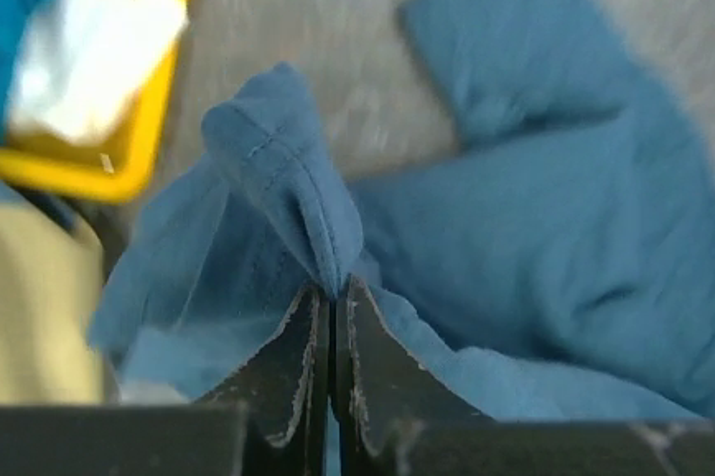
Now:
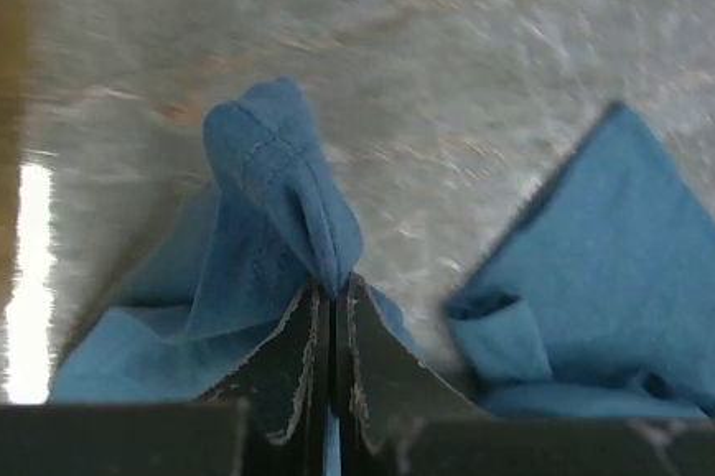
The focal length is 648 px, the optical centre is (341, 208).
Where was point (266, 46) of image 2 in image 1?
[340, 3]
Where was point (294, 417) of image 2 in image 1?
on the gripper
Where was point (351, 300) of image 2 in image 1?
on the gripper
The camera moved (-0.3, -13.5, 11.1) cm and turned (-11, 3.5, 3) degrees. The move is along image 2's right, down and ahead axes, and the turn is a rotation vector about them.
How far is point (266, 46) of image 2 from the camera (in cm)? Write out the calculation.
Same point in image 1: (340, 3)
Lens distortion: small
With the camera's turn undone = (340, 3) rotated by (11, -3.5, -3) degrees = (283, -144)
Disparity in y = -144 − 46 = -190 px
Pixels from centre = -144 − 208 = -352 px
Depth = (focal length × move down − pixels from centre × move ahead) ÷ disparity = (648 × (-13.5) − (-352) × 11.1) ÷ (-190) = (-8748 − (-3907.2)) ÷ (-190) = -4840.8 ÷ (-190) = 25.5 cm
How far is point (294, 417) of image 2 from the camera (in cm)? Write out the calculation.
Same point in image 1: it moves with the camera, so can't triangulate
Depth ≈ 7.0 cm
